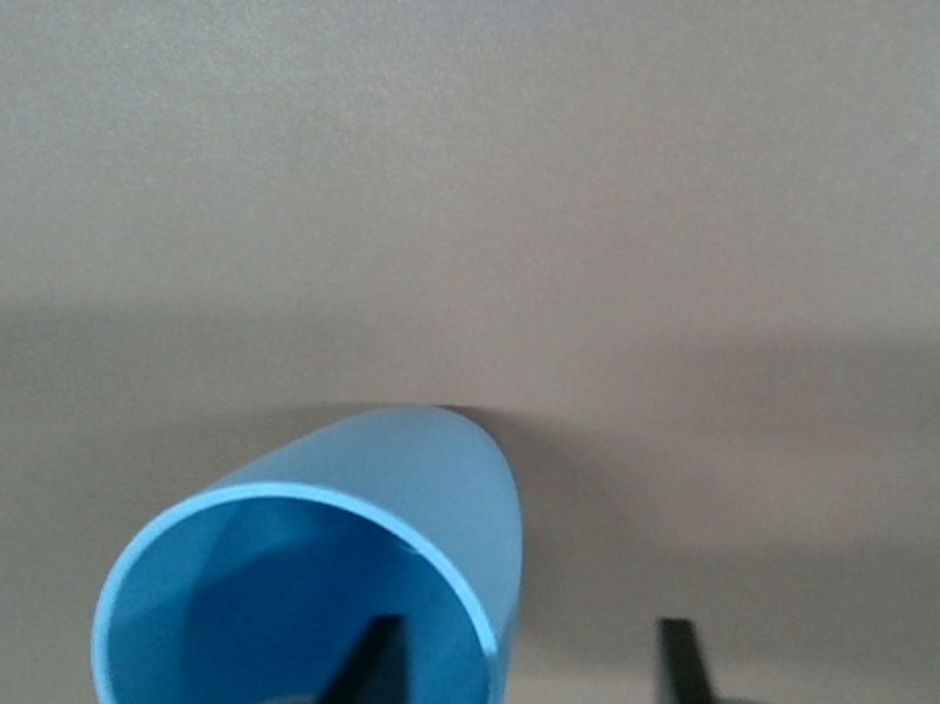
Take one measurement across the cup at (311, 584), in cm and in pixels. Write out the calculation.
Physical span ≈ 7.0 cm
Opposite edges: (171, 507), (503, 690)
Span in pixels = √((503 - 171)² + (690 - 507)²) = 379 px
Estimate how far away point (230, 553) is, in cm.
19.2
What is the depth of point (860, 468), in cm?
24.0
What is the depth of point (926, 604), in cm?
24.8
